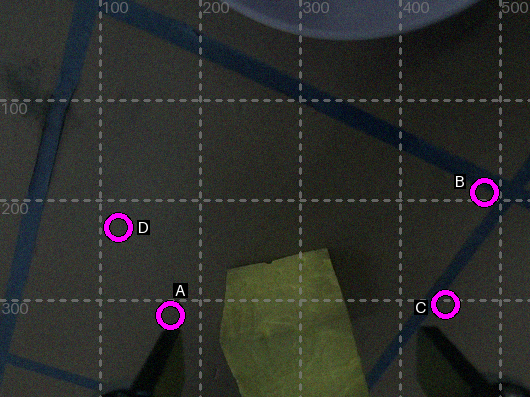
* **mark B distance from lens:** 215 mm
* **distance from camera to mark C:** 245 mm
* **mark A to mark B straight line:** 203 mm
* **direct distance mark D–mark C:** 207 mm
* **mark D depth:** 221 mm
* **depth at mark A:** 246 mm
